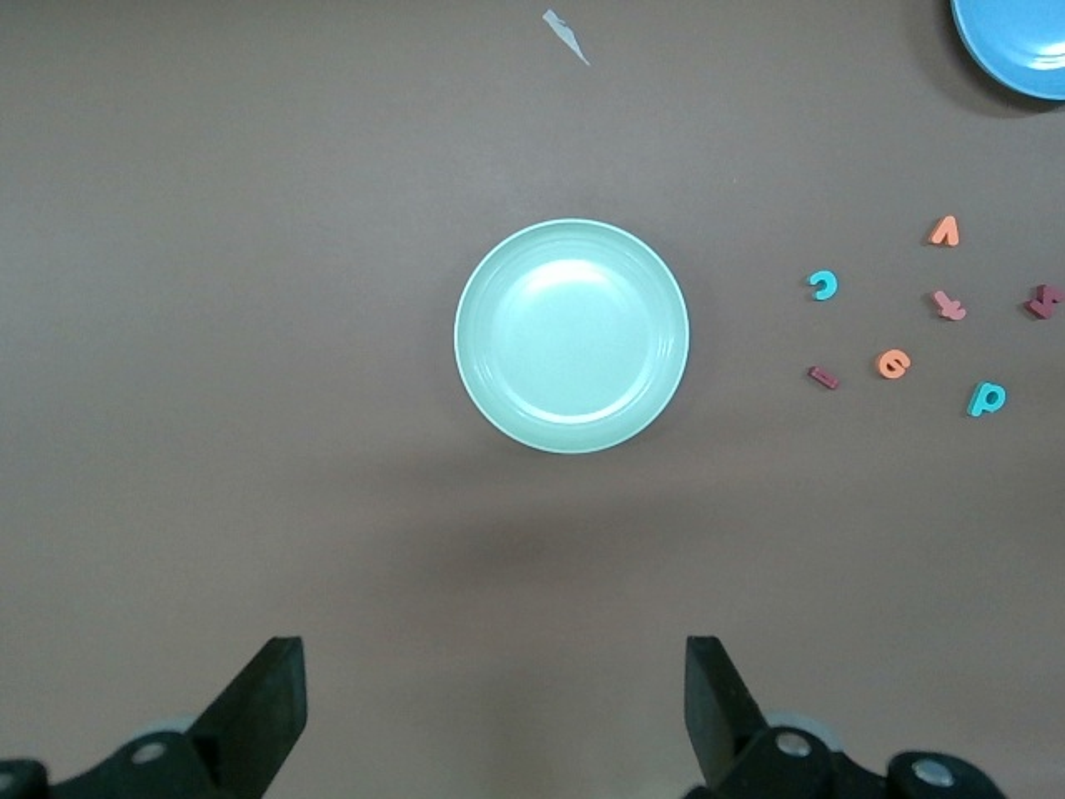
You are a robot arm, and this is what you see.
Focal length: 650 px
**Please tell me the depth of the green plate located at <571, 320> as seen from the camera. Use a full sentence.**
The photo places the green plate located at <571, 320> at a depth of 559 mm.

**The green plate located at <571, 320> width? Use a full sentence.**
To fit around the green plate located at <571, 320>, the fingers should spread 196 mm.

